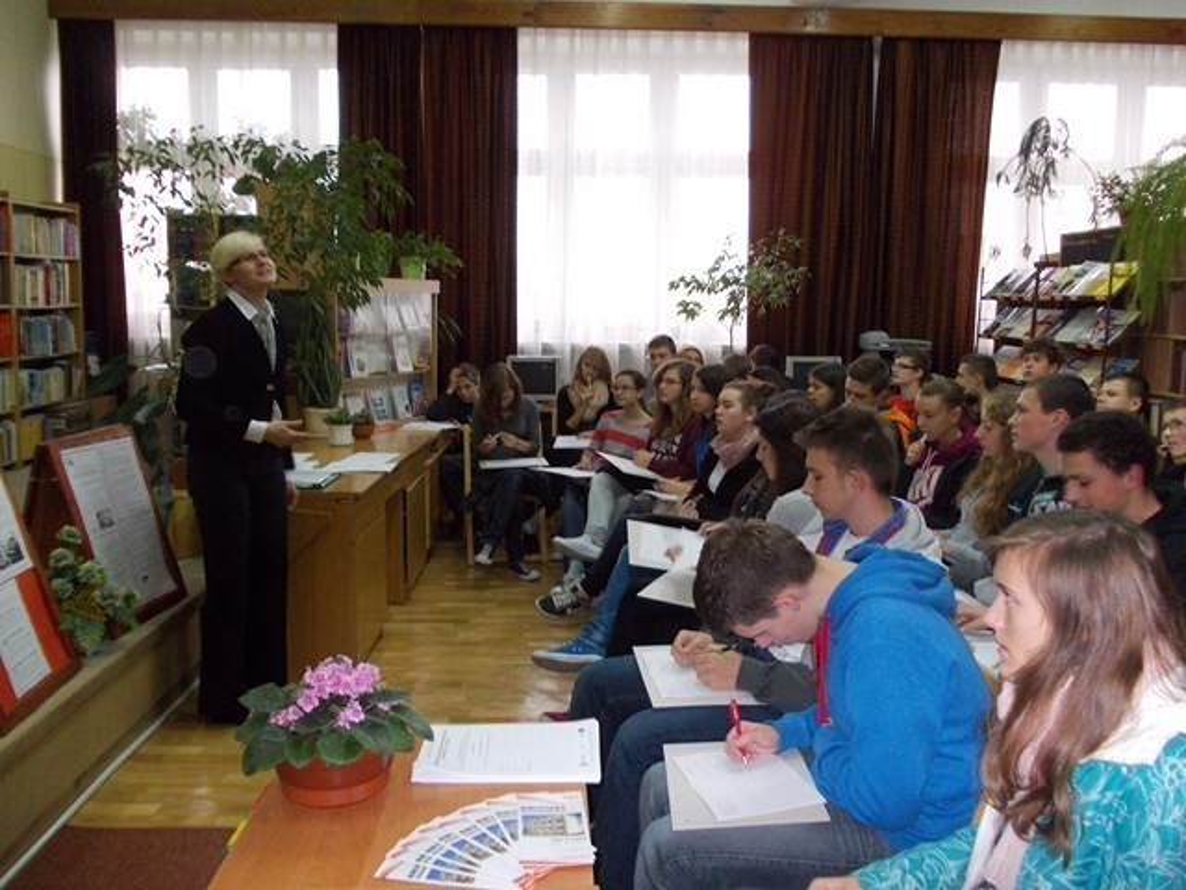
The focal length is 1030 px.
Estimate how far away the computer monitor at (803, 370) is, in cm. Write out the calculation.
Opposite edges: (784, 363), (842, 363)
Physical size ≈ 40.3 cm
Size in the image = 842 − 784 = 58 px
Distance = focal length × physical size / size in the image = 1030 × 40.3 / 58 = 715.7 cm
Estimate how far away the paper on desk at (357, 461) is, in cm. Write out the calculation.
Opposite edges: (327, 464), (398, 463)
Physical size ≈ 28.8 cm
Size in the image = √((398 − 327)² + (464 − 463)²) = 71 px
Distance = focal length × physical size / size in the image = 1030 × 28.8 / 71 = 417.8 cm
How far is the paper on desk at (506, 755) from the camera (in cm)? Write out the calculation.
Opposite edges: (417, 752), (600, 752)
Physical size ≈ 33.0 cm
Size in the image = 600 − 417 = 183 px
Distance = focal length × physical size / size in the image = 1030 × 33.0 / 183 = 185.7 cm
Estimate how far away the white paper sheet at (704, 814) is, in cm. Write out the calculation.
Opposite edges: (668, 811), (825, 801)
Physical size ≈ 26.4 cm
Size in the image = √((825 − 668)² + (811 − 801)²) = 157 px
Distance = focal length × physical size / size in the image = 1030 × 26.4 / 157 = 173.2 cm
